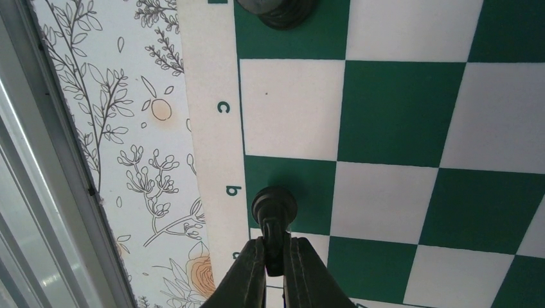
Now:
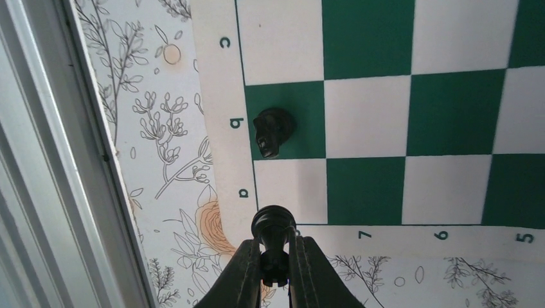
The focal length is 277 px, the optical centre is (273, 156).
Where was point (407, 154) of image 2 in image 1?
[420, 243]
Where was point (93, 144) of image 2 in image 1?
[76, 182]
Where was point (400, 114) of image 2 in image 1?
[418, 205]
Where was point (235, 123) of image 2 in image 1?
[232, 191]
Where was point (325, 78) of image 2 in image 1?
[338, 159]
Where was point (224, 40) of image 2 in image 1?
[223, 104]
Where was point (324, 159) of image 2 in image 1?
[328, 236]
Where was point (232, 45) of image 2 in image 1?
[232, 111]
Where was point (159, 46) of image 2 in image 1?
[147, 99]
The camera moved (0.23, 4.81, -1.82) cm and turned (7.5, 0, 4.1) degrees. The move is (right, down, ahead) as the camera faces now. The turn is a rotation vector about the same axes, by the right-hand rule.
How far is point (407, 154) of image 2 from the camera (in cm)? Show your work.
In image 1: (420, 243)
Lens distortion: small
With the camera's turn undone = (420, 243) rotated by (-7.5, 0, -4.1) degrees = (435, 273)
Parallax in y = 273 − 154 = 119 px
Pixels from centre = 273 − 156 = 117 px
Depth = (focal length × move down − pixels from centre × move ahead) / parallax = (277 × 4.81 − 117 × (-1.82)) / 119 = (1332.37 − (-212.94)) / 119 = 1545.31 / 119 = 13.0 cm
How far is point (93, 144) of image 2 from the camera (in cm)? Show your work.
In image 1: (76, 182)
Lens distortion: small
With the camera's turn undone = (76, 182) rotated by (-7.5, 0, -4.1) degrees = (75, 234)
Parallax in y = 234 − 144 = 90 px
Pixels from centre = 234 − 156 = 78 px
Depth = (focal length × move down − pixels from centre × move ahead) / parallax = (277 × 4.81 − 78 × (-1.82)) / 90 = (1332.37 − (-141.96)) / 90 = 1474.33 / 90 = 16.4 cm
